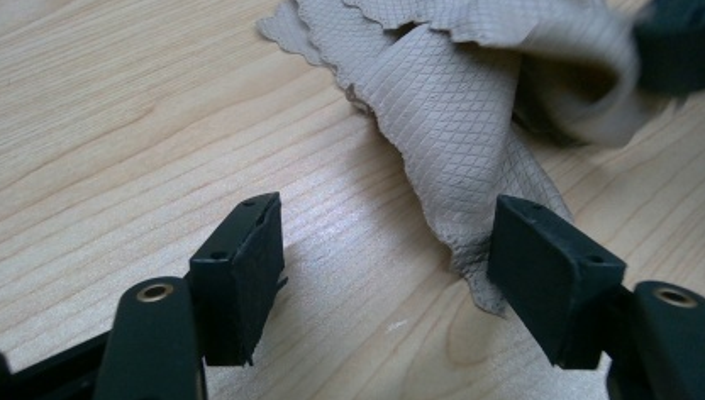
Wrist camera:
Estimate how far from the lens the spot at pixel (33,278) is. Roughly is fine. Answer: roughly 4 inches
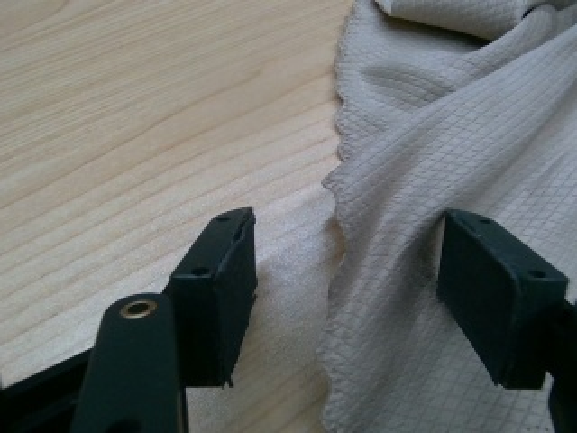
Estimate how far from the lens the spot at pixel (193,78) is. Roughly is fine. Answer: roughly 6 inches
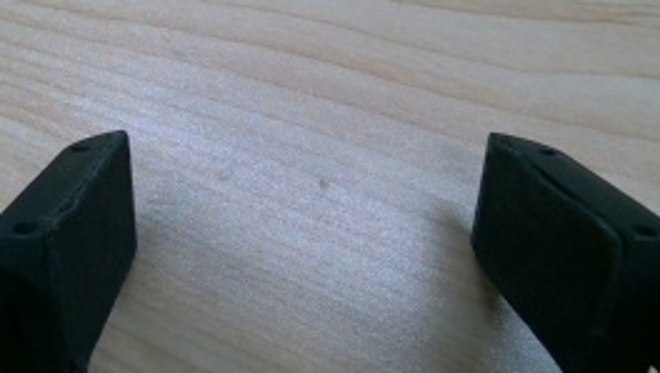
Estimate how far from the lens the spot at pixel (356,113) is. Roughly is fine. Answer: roughly 5 inches
